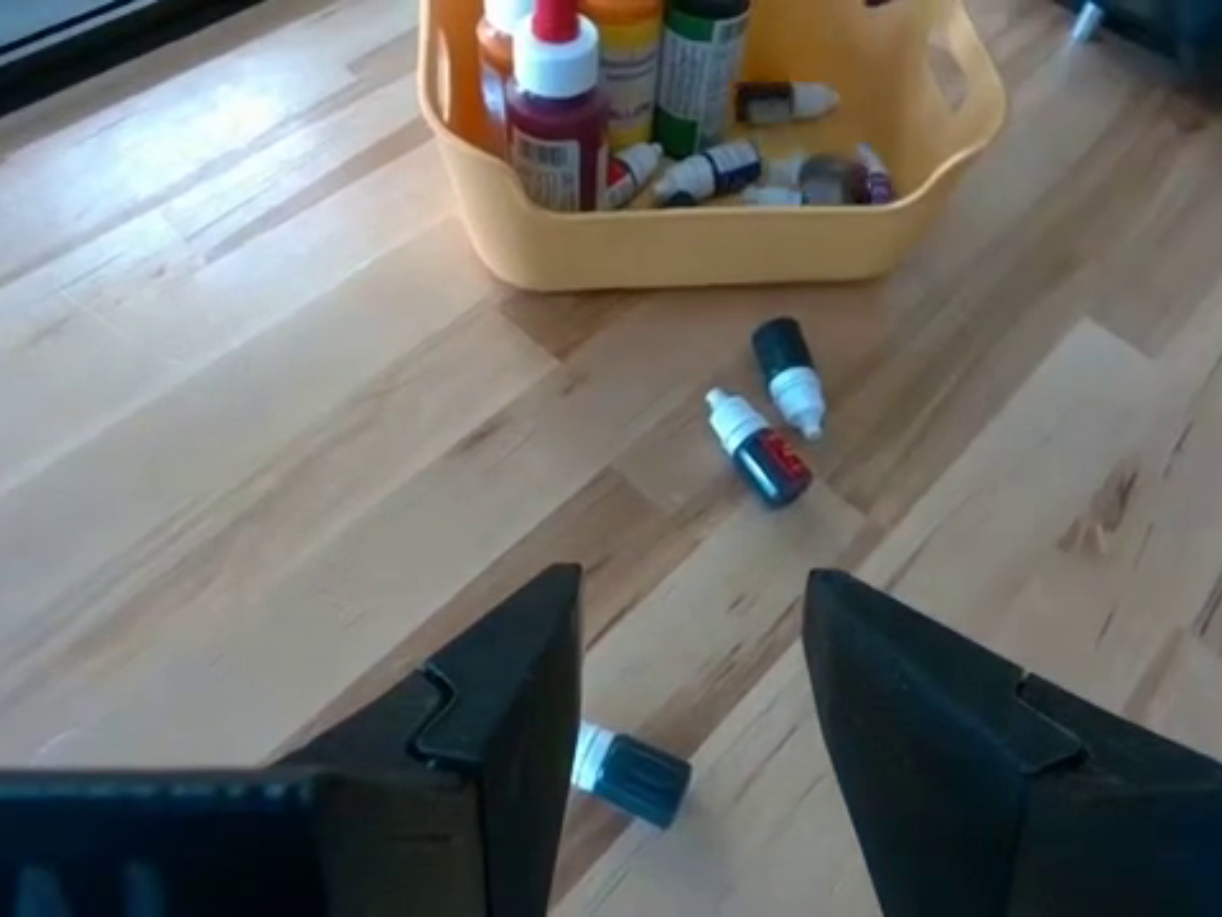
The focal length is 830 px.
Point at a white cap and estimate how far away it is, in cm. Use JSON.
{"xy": [556, 64], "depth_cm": 26.4}
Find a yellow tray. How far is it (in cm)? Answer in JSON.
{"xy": [838, 42], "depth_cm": 37.7}
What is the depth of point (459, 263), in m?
0.35
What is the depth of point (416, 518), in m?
0.28
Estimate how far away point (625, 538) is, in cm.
28.4
